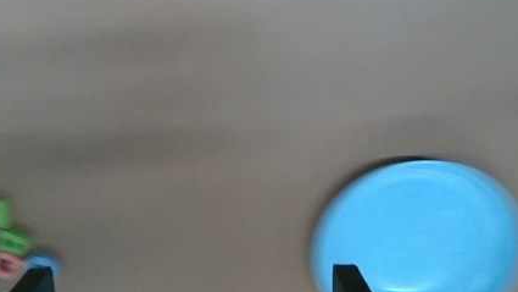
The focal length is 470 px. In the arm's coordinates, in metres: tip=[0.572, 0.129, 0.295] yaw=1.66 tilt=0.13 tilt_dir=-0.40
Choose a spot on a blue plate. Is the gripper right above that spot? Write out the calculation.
Blue plate: at (434, 233)
Going straight down, the gripper lands at: (228, 94)
Offset right in the image ≈ 0.207 m
Offset up in the image ≈ -0.145 m
Image right, in the arm's axes = (cos(yaw), sin(yaw)) = (cos(1.66), sin(1.66)) = (-0.089, 0.996)
Image up, in the arm's axes = (-sin(yaw), cos(yaw)) = (-0.996, -0.089)
Move = offset right × image right + offset up × image up = 0.207 × (-0.089, 0.996) + (-0.145) × (-0.996, -0.089) = (0.126, 0.219) m
Goal = tip + move = (0.572, 0.129) + (0.126, 0.219) = (0.698, 0.348) m
Distance to move = √(0.126² + 0.219²) = 0.253 m
Lined up (within 0.02 m)? 0.253 ≥ 0.02, so no
